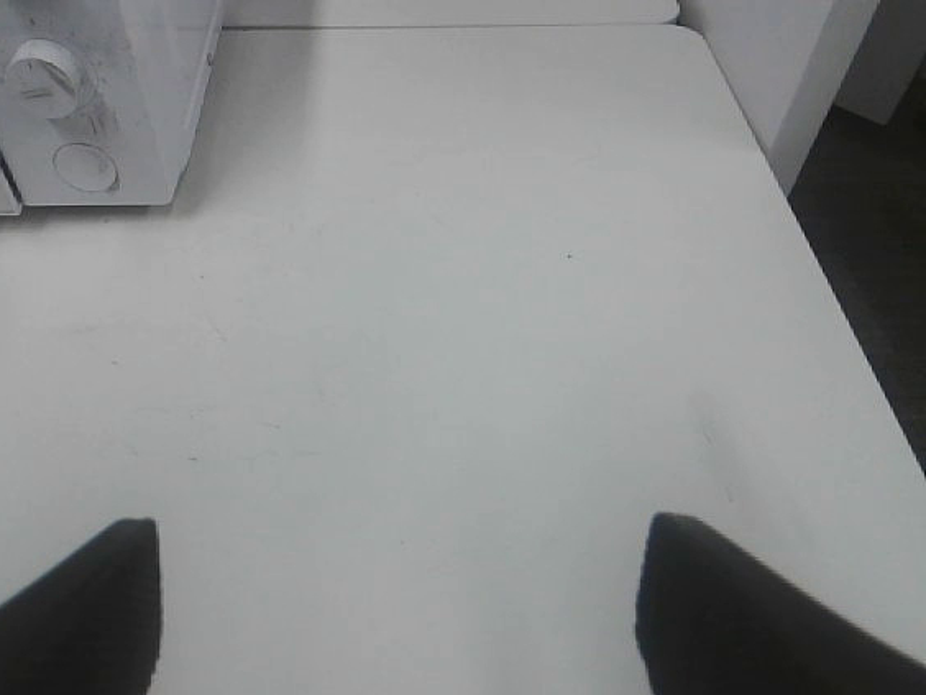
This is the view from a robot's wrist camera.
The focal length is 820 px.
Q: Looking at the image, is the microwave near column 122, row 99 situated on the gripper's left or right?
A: That's left.
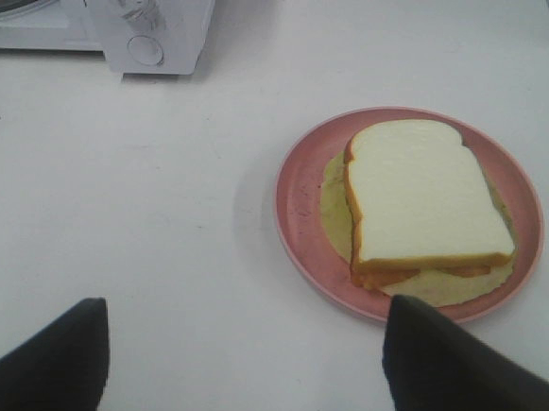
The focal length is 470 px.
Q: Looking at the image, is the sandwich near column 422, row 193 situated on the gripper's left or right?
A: That's right.
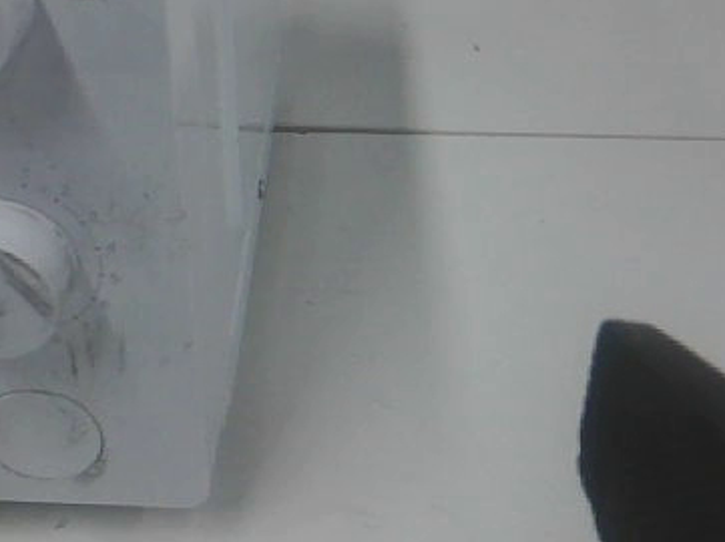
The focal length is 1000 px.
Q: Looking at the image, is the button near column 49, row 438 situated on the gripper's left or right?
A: That's left.
